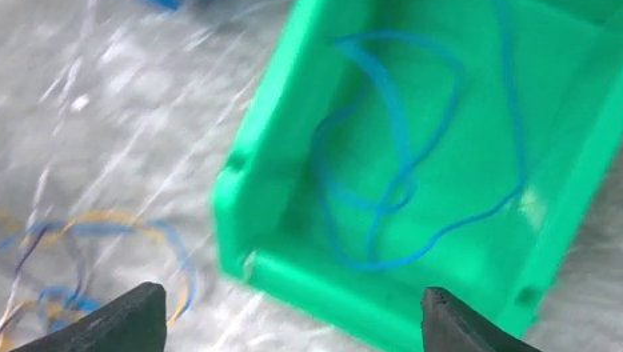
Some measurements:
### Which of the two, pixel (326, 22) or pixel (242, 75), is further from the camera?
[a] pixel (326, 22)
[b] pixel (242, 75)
b

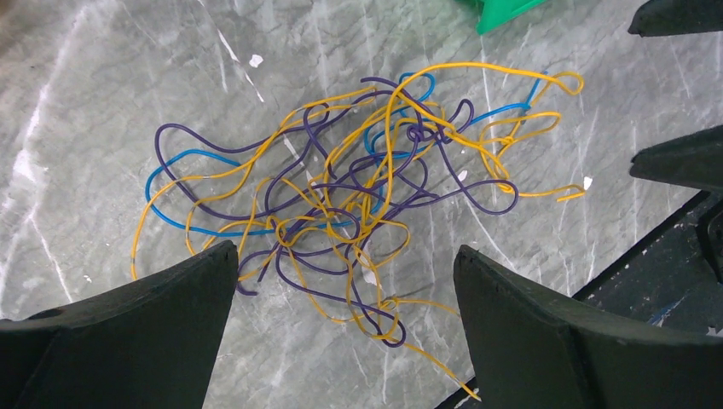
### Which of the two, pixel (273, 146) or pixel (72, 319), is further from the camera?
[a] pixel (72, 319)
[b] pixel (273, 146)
b

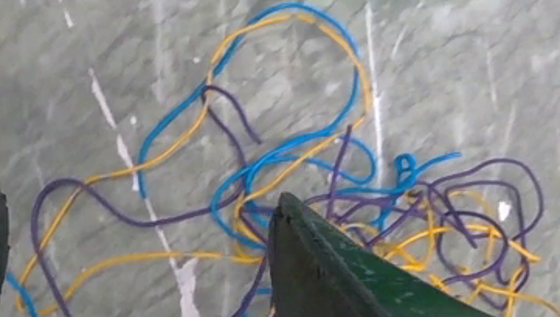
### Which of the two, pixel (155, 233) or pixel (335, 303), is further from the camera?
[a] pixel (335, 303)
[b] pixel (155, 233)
b

